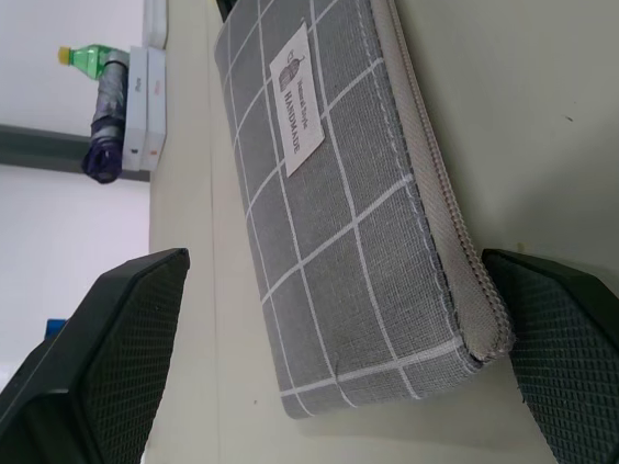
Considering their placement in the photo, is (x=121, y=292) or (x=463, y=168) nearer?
(x=121, y=292)

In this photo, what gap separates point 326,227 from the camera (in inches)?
5.63

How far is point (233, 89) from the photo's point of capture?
224 mm

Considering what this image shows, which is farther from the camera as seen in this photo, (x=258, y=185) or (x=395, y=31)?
(x=258, y=185)

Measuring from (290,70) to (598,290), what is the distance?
0.13 metres

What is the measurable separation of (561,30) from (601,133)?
0.03 metres

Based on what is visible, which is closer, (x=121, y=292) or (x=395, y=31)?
(x=121, y=292)

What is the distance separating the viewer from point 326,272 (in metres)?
0.14

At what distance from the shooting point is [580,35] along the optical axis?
8.7cm

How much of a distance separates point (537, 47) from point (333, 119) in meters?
0.06

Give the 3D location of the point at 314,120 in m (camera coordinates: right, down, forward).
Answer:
(0.002, -0.039, 0.150)

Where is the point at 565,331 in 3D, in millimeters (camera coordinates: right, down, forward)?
(43, 17, 73)

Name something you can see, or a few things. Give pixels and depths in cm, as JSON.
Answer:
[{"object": "pouch", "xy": [341, 202], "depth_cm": 13.4}]

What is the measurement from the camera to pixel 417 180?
10.7cm

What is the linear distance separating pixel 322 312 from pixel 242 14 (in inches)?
6.32

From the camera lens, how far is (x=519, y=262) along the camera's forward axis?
0.09 m

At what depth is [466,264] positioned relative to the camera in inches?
3.79

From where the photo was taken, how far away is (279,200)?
0.577 ft
